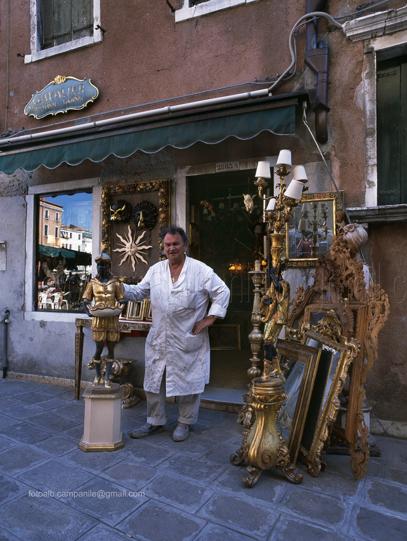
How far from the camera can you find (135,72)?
539 centimetres

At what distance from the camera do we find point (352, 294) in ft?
10.2

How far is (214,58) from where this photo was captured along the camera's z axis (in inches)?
193

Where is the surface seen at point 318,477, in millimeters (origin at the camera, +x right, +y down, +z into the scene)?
(876, 1585, 2838)

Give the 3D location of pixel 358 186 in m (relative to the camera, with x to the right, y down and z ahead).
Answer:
(1.69, -0.92, 4.04)

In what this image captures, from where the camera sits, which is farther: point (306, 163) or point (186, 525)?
point (306, 163)

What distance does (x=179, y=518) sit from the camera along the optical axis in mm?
2332

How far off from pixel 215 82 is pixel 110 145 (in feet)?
5.33

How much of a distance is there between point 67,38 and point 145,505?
22.5 feet

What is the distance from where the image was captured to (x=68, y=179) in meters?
5.85

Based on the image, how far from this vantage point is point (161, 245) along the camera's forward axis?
5047 mm

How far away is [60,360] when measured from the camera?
5.64 meters

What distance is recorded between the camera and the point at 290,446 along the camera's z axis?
9.61 feet

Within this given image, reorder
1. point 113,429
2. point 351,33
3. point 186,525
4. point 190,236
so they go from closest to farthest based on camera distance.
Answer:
point 186,525
point 113,429
point 351,33
point 190,236

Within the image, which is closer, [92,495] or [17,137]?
[92,495]

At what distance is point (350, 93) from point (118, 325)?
354 centimetres

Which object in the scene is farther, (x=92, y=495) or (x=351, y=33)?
(x=351, y=33)

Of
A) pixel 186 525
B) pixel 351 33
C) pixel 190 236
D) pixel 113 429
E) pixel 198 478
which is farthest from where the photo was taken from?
pixel 190 236

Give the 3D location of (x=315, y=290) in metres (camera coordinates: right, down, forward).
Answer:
(1.02, 0.18, 3.37)

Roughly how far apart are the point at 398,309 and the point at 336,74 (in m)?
2.69

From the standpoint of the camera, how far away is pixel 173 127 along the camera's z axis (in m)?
4.38

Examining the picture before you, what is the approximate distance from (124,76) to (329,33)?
2.87 m

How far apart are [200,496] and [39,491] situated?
1140 millimetres
